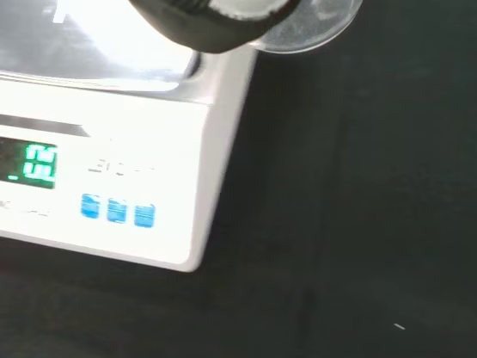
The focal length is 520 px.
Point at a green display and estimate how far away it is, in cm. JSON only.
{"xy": [27, 162], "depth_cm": 30.2}
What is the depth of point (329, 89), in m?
0.35
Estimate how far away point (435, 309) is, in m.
0.28
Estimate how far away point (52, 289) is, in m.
0.30
